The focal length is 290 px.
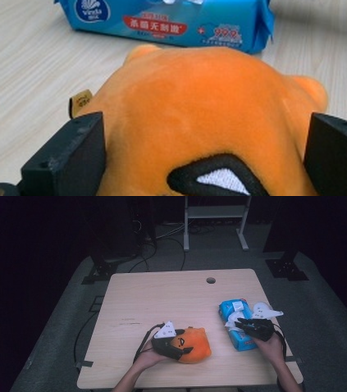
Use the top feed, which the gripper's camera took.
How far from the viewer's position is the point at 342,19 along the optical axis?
355 mm

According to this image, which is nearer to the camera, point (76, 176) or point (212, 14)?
point (76, 176)

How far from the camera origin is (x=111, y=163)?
8.7 centimetres

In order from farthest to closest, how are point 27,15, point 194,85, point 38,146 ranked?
point 27,15 > point 38,146 > point 194,85

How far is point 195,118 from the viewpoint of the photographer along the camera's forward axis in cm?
8.6

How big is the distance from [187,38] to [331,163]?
0.218 metres

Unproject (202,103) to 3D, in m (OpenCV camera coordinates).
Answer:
(0.009, 0.002, 0.087)

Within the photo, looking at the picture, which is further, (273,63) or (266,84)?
(273,63)

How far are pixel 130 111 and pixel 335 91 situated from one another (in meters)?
0.232

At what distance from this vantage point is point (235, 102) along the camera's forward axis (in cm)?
8.8

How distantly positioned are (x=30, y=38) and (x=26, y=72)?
0.185ft

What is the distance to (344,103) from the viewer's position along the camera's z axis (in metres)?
0.248

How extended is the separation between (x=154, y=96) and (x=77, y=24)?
236mm

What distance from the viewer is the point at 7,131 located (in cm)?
21.2

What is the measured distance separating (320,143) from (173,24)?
0.210m

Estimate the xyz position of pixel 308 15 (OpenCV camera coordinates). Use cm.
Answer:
(16.8, -10.2, 35.8)

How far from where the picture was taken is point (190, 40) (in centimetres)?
28.3

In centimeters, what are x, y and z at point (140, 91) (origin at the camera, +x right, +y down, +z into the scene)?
(-1.0, -0.2, 9.3)

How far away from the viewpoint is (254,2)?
25.1 centimetres

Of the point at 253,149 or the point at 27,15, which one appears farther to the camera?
the point at 27,15

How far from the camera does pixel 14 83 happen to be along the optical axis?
0.249 meters

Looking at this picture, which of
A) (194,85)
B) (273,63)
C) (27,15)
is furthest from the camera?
(27,15)

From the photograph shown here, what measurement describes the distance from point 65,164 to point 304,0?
0.406 meters
